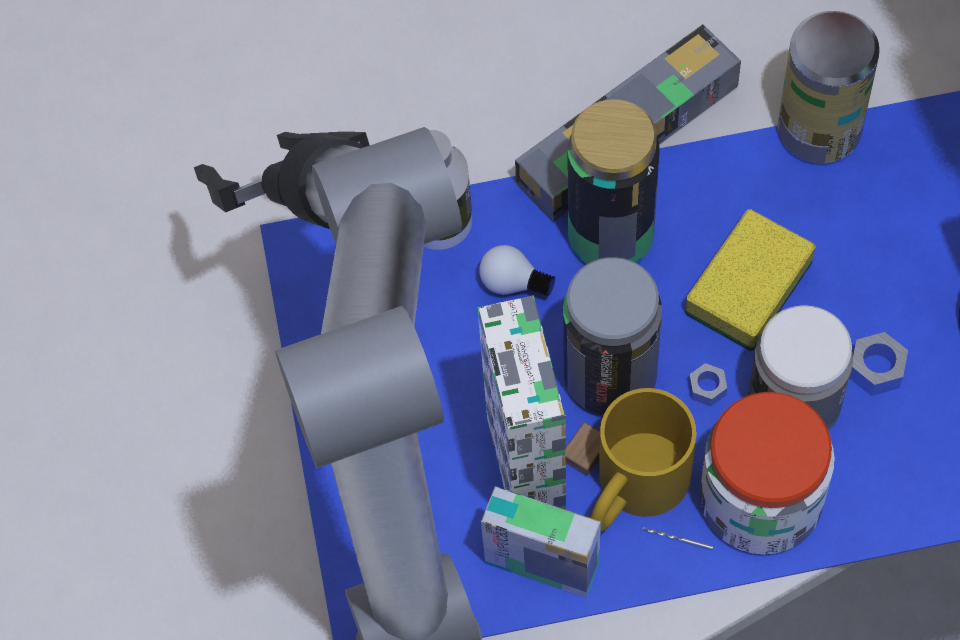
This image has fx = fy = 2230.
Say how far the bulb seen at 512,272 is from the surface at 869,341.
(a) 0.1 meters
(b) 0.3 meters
(b) 0.3 meters
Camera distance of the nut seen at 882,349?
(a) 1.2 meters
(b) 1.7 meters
(b) 1.7 meters
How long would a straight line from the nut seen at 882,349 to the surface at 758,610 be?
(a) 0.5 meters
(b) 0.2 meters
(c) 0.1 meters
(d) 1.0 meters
(b) 0.2 meters
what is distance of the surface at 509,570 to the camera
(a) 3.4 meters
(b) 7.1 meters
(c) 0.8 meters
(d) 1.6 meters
(d) 1.6 meters
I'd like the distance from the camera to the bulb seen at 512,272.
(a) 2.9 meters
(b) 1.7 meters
(b) 1.7 meters
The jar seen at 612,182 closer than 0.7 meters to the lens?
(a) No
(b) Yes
(a) No
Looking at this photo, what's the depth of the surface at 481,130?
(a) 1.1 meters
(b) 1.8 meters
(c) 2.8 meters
(b) 1.8 meters
